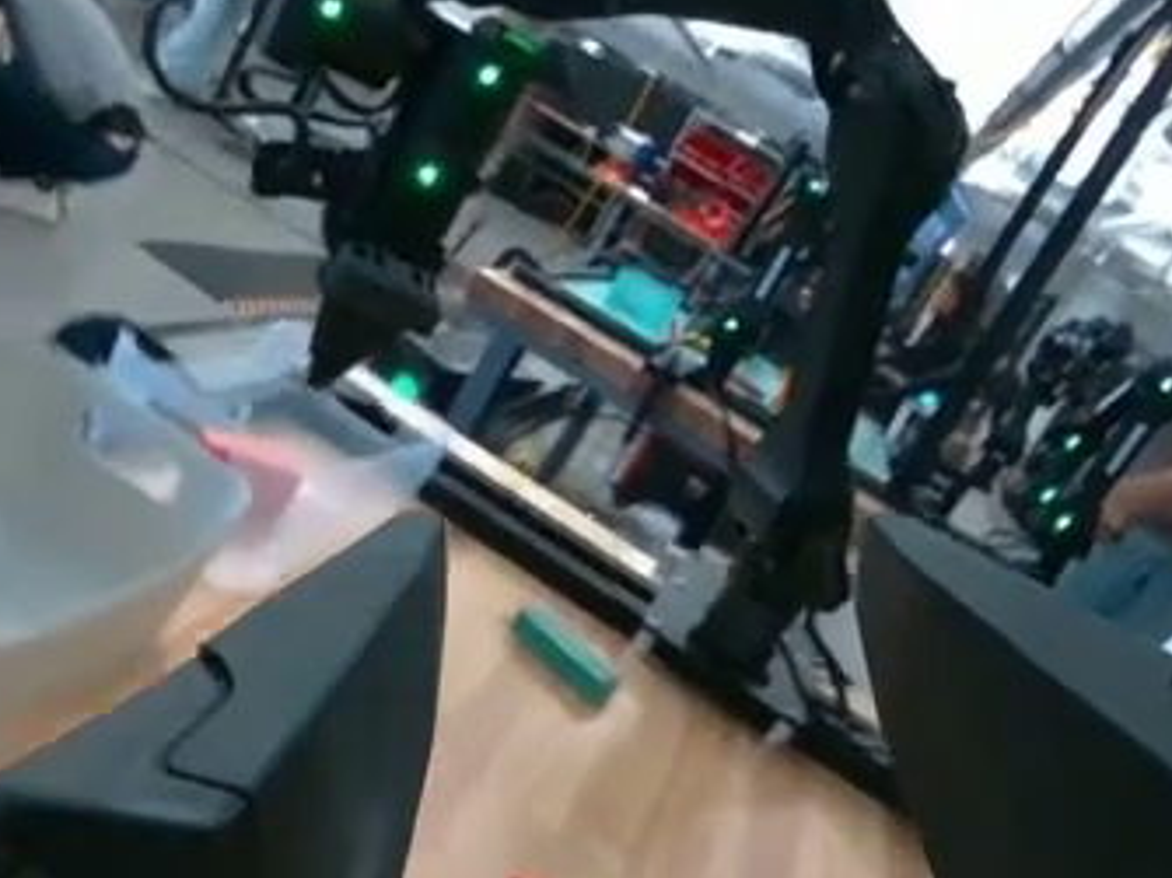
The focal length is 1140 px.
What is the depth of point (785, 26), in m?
0.602
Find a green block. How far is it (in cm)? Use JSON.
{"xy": [547, 638], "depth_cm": 69.0}
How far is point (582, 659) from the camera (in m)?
0.685
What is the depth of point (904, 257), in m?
0.680
